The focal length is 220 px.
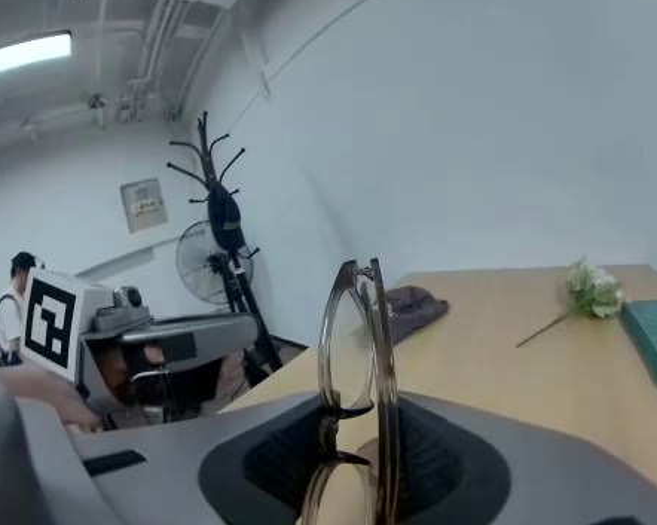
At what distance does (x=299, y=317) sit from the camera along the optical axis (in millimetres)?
2160

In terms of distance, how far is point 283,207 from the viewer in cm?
179.6

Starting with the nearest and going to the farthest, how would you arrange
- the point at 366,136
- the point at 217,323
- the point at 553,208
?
the point at 217,323 → the point at 553,208 → the point at 366,136

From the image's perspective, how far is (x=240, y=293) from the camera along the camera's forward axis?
3.833 feet

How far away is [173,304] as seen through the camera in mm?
2711

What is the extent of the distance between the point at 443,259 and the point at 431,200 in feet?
0.953

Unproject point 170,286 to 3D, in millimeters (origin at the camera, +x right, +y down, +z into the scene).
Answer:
(-2121, 287, 2728)

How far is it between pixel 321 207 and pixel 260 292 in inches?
58.93

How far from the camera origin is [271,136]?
5.390 feet

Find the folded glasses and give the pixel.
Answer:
(353, 344)

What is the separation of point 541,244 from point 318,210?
4.162 feet

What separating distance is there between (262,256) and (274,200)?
672 mm

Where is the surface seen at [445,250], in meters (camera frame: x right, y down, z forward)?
(0.551, -0.062, 0.983)

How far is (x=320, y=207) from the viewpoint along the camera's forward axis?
149.5 centimetres

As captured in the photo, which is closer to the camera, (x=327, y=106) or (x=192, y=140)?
(x=327, y=106)

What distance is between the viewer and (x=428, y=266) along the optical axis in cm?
106.8

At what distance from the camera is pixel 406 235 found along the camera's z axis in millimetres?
1110
